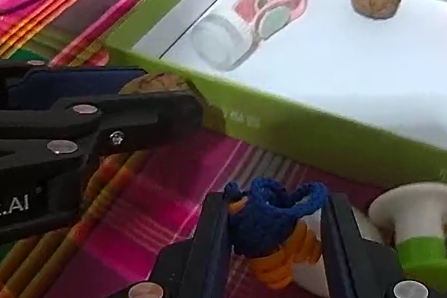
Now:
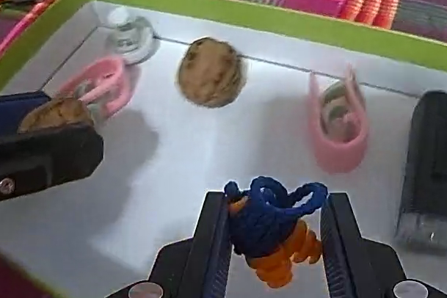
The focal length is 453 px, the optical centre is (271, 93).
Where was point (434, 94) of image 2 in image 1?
out of view
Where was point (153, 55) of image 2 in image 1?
out of view
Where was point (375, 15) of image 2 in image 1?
out of view
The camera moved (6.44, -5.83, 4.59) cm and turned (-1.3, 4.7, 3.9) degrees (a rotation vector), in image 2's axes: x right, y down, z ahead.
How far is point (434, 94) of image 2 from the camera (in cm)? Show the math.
In image 1: out of view, so can't triangulate
Depth by eye ≈ 17.9 cm
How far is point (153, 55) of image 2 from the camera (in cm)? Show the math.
In image 1: out of view, so can't triangulate
Depth by eye ≈ 23.4 cm
